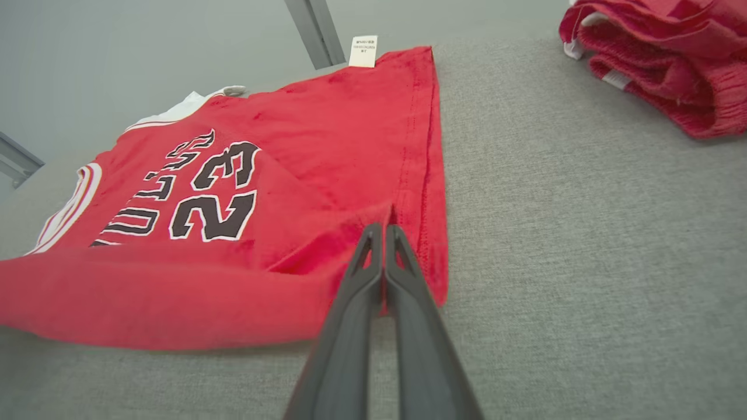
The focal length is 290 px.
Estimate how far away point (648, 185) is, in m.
0.155
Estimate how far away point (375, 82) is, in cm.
27.3
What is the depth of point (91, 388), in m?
0.178
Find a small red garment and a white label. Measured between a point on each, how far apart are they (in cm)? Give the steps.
Small red garment: pixel (667, 44), depth ~ 14.7 cm
White label: pixel (364, 42), depth ~ 28.5 cm
Offset across the image ~ 18.3 cm
Depth offset = 28.5 - 14.7 = 13.8 cm
Distance = sqrt(offset across the image**2 + depth offset**2) = sqrt(18.3**2 + 13.8**2) = 22.9 cm
